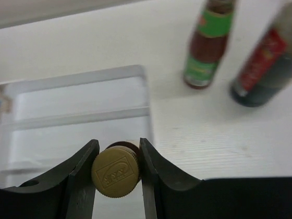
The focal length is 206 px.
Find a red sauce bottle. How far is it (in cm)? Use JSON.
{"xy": [208, 40], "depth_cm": 24.6}
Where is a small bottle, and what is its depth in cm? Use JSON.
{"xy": [116, 171], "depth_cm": 10.8}
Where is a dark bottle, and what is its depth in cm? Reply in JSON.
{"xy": [266, 68], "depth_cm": 24.3}
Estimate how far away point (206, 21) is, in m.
0.228
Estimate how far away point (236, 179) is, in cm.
3.4
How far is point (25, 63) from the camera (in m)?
0.444
